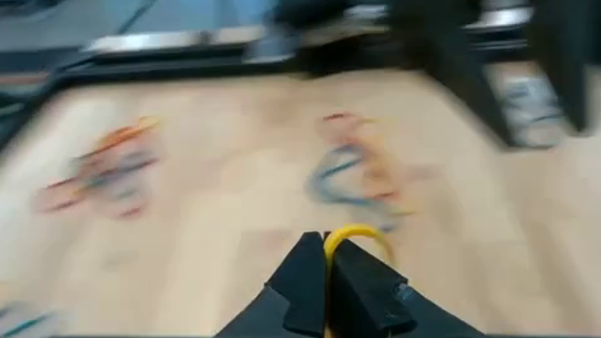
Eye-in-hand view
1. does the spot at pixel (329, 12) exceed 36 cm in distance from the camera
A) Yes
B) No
B
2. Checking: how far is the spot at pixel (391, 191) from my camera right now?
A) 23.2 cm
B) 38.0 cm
B
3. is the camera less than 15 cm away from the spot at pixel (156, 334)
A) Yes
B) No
B
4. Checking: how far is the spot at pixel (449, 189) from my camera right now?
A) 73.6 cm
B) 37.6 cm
B
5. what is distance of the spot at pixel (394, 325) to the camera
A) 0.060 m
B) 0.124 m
A
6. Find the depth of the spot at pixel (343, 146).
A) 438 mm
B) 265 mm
A
